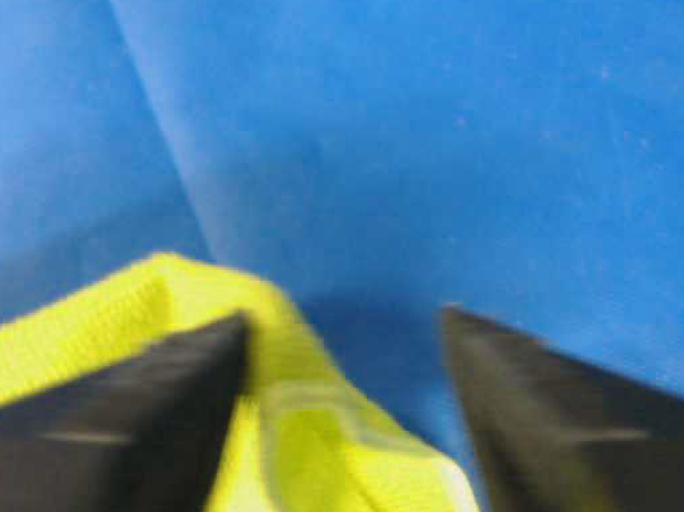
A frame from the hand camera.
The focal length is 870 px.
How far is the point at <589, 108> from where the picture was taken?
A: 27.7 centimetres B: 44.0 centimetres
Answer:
A: 27.7 centimetres
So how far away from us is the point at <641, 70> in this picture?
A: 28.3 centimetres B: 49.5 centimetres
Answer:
A: 28.3 centimetres
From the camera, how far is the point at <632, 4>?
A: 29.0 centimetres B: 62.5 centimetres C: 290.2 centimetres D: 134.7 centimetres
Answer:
A: 29.0 centimetres
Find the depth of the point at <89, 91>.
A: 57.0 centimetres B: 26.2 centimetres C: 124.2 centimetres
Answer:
B: 26.2 centimetres
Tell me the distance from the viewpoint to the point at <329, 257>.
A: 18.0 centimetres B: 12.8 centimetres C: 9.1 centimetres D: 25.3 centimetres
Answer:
D: 25.3 centimetres
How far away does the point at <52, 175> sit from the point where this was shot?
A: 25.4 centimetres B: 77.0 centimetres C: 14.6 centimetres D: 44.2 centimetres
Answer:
A: 25.4 centimetres
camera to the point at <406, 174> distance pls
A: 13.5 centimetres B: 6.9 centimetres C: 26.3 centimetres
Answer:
C: 26.3 centimetres
